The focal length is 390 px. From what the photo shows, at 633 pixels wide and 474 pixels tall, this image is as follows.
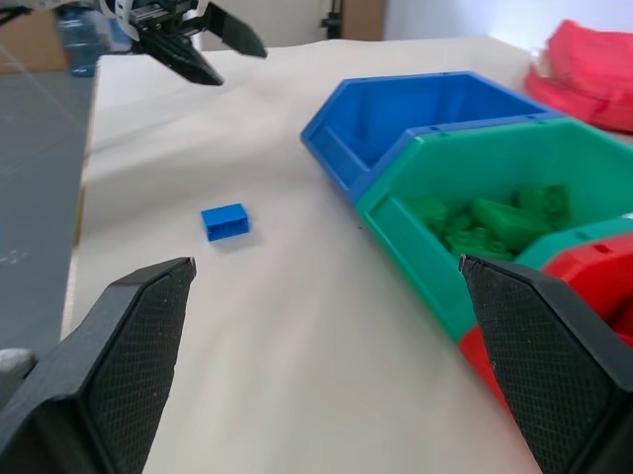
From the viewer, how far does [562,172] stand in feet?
0.972

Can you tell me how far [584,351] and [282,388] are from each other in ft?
0.529

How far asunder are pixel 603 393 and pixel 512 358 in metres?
0.022

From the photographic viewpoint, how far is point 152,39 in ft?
0.998

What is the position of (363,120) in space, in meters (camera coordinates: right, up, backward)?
(0.047, 0.105, -0.358)

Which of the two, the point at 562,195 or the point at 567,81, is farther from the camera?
the point at 567,81

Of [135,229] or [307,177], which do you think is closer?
[135,229]

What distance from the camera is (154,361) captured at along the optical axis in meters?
0.075

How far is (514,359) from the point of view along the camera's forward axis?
0.078m

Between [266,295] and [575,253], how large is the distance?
16.6 cm

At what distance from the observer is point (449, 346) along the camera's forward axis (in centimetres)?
22.1

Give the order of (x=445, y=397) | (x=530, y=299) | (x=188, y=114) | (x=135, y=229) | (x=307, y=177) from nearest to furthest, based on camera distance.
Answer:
(x=530, y=299)
(x=445, y=397)
(x=135, y=229)
(x=307, y=177)
(x=188, y=114)

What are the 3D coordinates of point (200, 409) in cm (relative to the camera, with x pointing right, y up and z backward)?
(-5.4, -8.5, -18.8)

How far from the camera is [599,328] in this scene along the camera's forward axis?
65mm

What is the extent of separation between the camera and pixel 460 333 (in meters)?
0.198

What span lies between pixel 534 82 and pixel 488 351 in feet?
1.843

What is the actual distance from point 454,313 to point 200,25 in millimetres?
317

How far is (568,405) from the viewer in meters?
0.063

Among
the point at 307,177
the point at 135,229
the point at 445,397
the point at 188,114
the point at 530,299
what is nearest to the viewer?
the point at 530,299

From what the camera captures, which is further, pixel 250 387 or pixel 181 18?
pixel 181 18

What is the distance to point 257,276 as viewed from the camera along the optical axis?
0.852 ft

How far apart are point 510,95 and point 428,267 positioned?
7.89 inches

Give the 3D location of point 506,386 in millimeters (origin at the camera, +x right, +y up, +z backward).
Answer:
(41, -32, -81)
